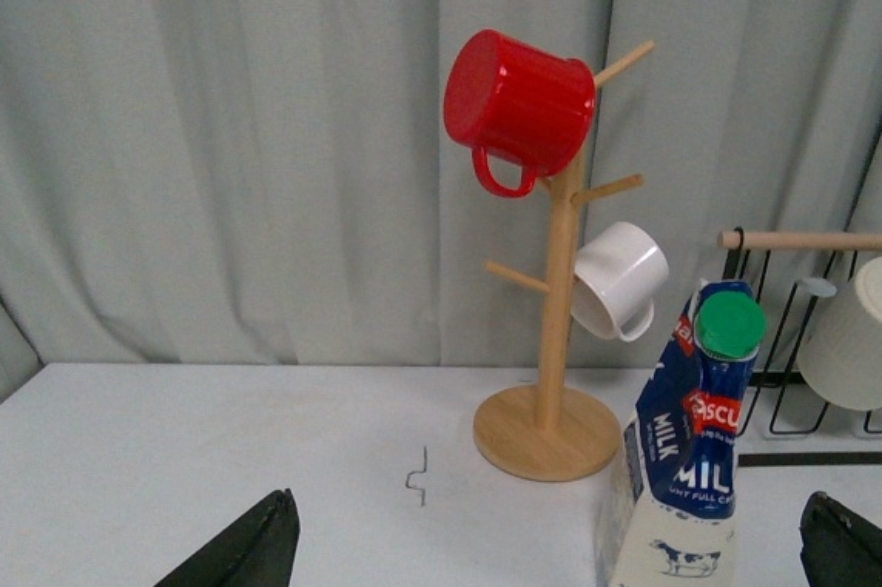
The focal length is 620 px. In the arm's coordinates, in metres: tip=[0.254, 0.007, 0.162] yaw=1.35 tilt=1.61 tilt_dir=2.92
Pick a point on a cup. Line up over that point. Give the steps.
Cup: pixel (517, 102)
Going straight down, the gripper lands: below the picture
Gap right in the picture ~ 0.011 m
Gap up in the picture ~ 0.295 m
Picture right, in the arm's axes = (cos(yaw), sin(yaw)) = (cos(1.35), sin(1.35)) = (0.219, 0.976)
Picture up, in the arm's axes = (-sin(yaw), cos(yaw)) = (-0.976, 0.219)
Move = gap right * picture right + gap up * picture up = 0.011 * (0.219, 0.976) + 0.295 * (-0.976, 0.219) = (-0.286, 0.075) m
Target = tip + move = (0.254, 0.007) + (-0.286, 0.075) = (-0.032, 0.082) m
Distance to move = sqrt((-0.286)**2 + 0.075**2) = 0.296 m
Already lined up (within 0.02 m)? 0.296 >= 0.02, so no
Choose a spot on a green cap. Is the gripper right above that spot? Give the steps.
Green cap: pixel (730, 325)
Going straight down, the gripper lands: below the picture
Gap right in the picture ~ 0.106 m
Gap up in the picture ~ 0.176 m
Picture right, in the arm's axes = (cos(yaw), sin(yaw)) = (cos(1.35), sin(1.35)) = (0.219, 0.976)
Picture up, in the arm's axes = (-sin(yaw), cos(yaw)) = (-0.976, 0.219)
Move = gap right * picture right + gap up * picture up = 0.106 * (0.219, 0.976) + 0.176 * (-0.976, 0.219) = (-0.149, 0.142) m
Target = tip + move = (0.254, 0.007) + (-0.149, 0.142) = (0.105, 0.149) m
Distance to move = sqrt((-0.149)**2 + 0.142**2) = 0.206 m
Lined up (within 0.02 m)? 0.206 >= 0.02, so no
